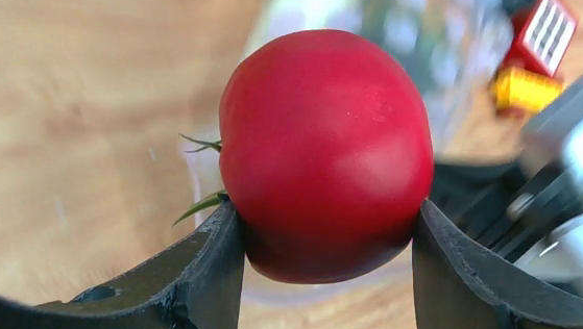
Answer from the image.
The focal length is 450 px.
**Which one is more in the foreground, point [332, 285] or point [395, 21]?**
point [395, 21]

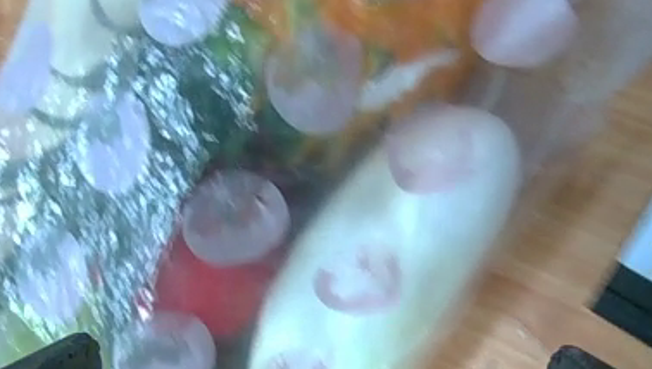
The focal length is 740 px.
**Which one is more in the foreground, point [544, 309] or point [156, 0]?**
point [156, 0]

